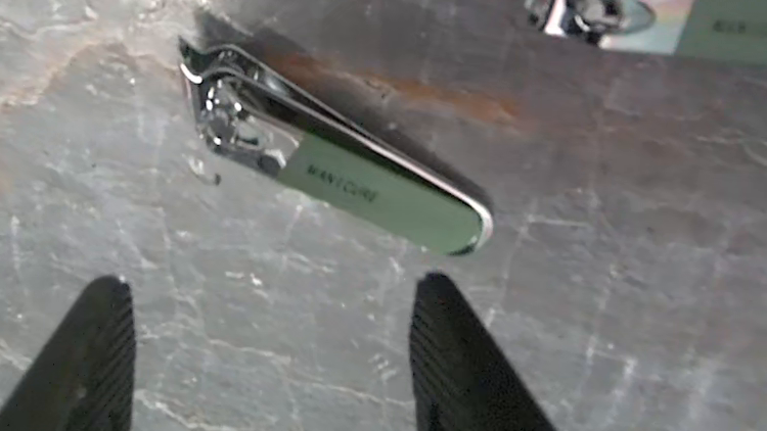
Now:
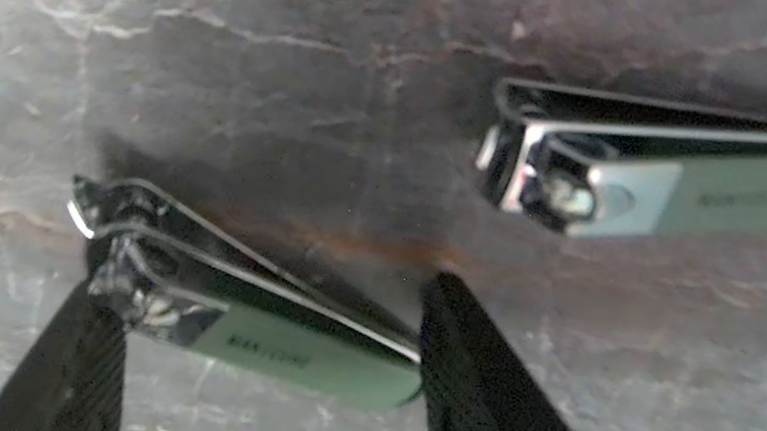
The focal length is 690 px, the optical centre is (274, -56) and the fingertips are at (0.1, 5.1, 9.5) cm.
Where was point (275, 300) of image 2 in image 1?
[356, 137]
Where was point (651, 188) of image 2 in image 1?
[670, 7]
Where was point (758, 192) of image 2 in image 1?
out of view
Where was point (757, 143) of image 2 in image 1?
out of view
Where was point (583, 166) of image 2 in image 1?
out of view
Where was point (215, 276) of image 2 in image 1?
[307, 108]
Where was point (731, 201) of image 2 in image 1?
[743, 29]
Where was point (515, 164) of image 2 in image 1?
out of view
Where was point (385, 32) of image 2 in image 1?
out of view
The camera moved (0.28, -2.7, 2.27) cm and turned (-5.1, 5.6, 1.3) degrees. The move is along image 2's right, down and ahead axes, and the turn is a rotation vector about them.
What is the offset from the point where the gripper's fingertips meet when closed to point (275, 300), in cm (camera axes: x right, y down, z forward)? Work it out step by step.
Same point in image 1: (356, 137)
Lens distortion: small
Without the rotation = (356, 137) rotated by (5.1, -5.6, -1.3) degrees = (291, 70)
Disparity in y = 70 - 300 = -230 px
Pixels from centre = 70 - (-56) = 126 px
Depth = (focal length * move down - pixels from centre * move ahead) / disparity = (690 * (-2.7) - 126 * 2.27) / (-230) = (-1863 - 286.02) / (-230) = -2149.02 / (-230) = 9.3 cm
Right of the camera: about 0.0 cm
Down from the camera: about 4.5 cm
From the fingertips = (right, down, depth) - fingertips = (0.0, 4.5, 9.3) - (0.1, 5.1, 9.5) = (-0.1, -0.6, -0.2) cm
Between the fingers? yes
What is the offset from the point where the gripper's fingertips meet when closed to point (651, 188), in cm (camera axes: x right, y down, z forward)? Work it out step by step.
Same point in image 1: (670, 7)
Lens distortion: small
Without the rotation = (670, 7) rotated by (5.1, -5.6, -1.3) degrees = (584, -64)
Disparity in y = -64 - 188 = -252 px
Pixels from centre = -64 - (-56) = -8 px
Depth = (focal length * move down - pixels from centre * move ahead) / disparity = (690 * (-2.7) - (-8) * 2.27) / (-252) = (-1863 - (-18.16)) / (-252) = -1844.84 / (-252) = 7.3 cm
Right of the camera: about 4.0 cm
Down from the camera: about 2.4 cm
From the fingertips = (right, down, depth) - fingertips = (4.0, 2.4, 7.3) - (0.1, 5.1, 9.5) = (3.9, -2.7, -2.2) cm
Between the fingers? no
